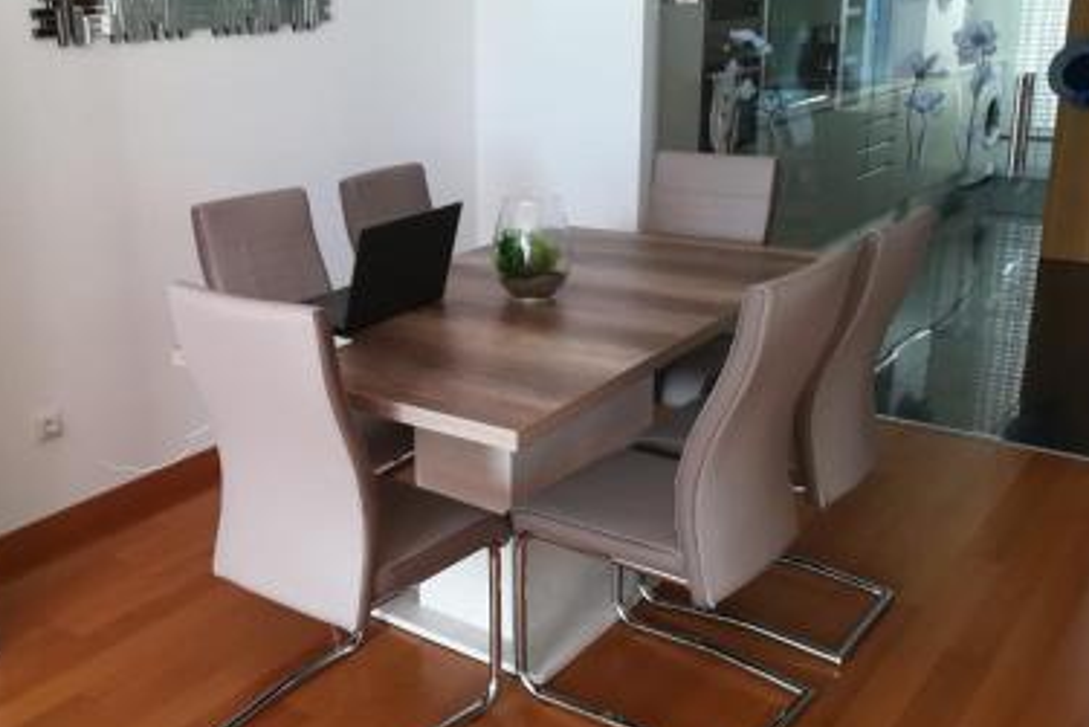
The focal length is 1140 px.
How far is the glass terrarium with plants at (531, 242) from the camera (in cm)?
274.8
